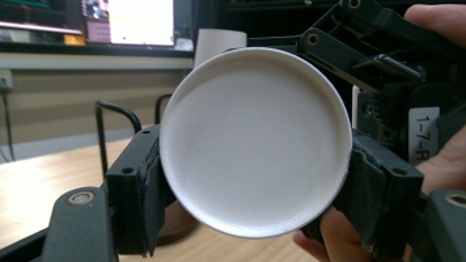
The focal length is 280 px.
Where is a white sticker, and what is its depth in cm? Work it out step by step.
Location: (423, 136)
Endpoints: (409, 136), (437, 136)
Apparent size = 437 - 409 = 28 px
Physical size ≈ 1.4 cm
Depth = focal length * physical size / apparent size = 280 * 1.4 / 28 = 14.0 cm
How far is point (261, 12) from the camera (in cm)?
131.0
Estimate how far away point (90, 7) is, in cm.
172.8
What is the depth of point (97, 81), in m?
1.534
